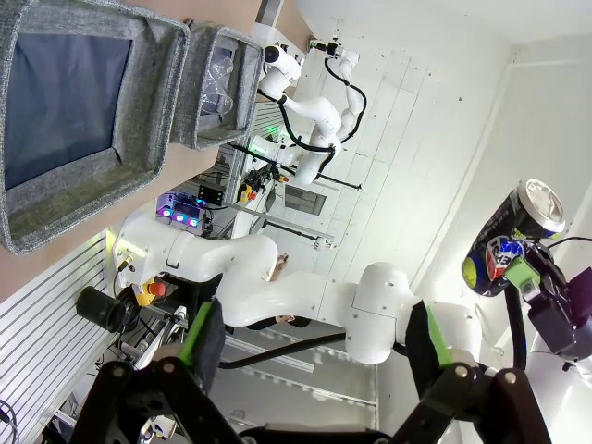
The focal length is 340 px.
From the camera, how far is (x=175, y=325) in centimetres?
108.7

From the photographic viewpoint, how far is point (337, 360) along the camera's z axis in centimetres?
382.5

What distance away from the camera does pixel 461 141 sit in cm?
324.2

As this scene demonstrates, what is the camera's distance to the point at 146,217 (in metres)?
0.809

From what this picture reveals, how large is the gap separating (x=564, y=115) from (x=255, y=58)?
2.371m

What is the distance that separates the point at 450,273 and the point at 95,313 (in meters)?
3.202

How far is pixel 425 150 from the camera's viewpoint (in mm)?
3366

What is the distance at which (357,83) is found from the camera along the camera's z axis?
3234mm

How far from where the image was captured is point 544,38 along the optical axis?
2.090 meters

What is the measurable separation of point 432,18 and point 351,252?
110.91 inches

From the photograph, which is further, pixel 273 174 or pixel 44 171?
pixel 273 174

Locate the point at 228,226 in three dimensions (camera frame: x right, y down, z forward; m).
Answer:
(-0.467, -0.001, 2.159)

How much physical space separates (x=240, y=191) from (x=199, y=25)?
1519mm

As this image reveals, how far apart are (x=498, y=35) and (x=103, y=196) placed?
3.760 m

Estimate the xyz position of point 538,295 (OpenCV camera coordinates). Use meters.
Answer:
(0.213, 0.062, 0.243)

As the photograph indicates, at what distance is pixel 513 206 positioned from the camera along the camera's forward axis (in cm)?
23.4

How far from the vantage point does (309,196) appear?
289.2cm

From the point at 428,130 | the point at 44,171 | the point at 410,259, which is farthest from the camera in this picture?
the point at 410,259

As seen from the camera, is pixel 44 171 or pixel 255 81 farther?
pixel 255 81

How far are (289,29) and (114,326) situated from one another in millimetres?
1804

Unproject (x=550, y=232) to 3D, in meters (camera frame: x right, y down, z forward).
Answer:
(0.192, 0.005, 0.208)

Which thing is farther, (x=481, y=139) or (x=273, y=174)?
(x=481, y=139)

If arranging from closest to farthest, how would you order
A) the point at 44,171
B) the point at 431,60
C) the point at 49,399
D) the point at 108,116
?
the point at 44,171 → the point at 108,116 → the point at 49,399 → the point at 431,60
